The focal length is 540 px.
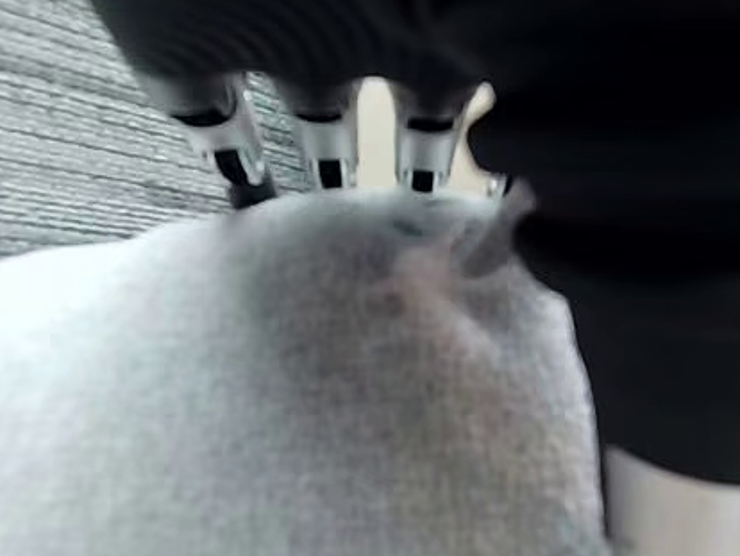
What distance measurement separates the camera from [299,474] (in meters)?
0.12

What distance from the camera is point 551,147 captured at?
0.05 metres

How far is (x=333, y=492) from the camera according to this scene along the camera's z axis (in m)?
0.12

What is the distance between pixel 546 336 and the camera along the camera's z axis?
0.405 feet

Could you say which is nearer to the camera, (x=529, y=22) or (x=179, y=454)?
(x=529, y=22)

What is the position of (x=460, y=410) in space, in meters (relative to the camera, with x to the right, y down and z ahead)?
(0.021, 0.030, 0.119)

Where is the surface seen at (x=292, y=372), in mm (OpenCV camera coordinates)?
(-20, 24, 135)

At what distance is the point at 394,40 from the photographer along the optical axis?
7.1cm

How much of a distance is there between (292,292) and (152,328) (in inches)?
1.58

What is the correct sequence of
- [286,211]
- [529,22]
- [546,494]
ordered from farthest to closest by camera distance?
[286,211] > [546,494] > [529,22]

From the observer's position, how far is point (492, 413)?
0.385 feet

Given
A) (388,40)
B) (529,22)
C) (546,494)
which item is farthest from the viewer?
(546,494)

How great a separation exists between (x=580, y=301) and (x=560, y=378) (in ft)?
0.21

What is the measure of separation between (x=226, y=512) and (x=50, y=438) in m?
0.05

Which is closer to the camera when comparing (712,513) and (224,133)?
(712,513)

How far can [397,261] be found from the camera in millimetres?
141

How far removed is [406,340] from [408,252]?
0.02 meters

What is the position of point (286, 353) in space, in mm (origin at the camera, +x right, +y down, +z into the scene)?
(-21, 19, 138)

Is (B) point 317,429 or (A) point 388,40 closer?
(A) point 388,40

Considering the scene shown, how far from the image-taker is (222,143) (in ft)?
0.44

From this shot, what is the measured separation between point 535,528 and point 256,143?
112mm

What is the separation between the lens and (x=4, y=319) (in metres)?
0.17
